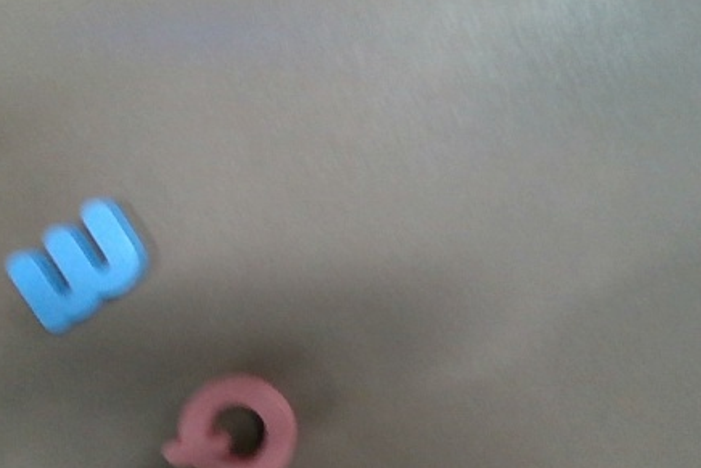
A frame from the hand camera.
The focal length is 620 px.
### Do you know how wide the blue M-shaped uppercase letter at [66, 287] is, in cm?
2.4 cm.

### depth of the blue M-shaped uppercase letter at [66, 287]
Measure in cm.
17.9 cm.

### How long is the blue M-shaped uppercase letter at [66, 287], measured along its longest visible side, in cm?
3.7 cm.

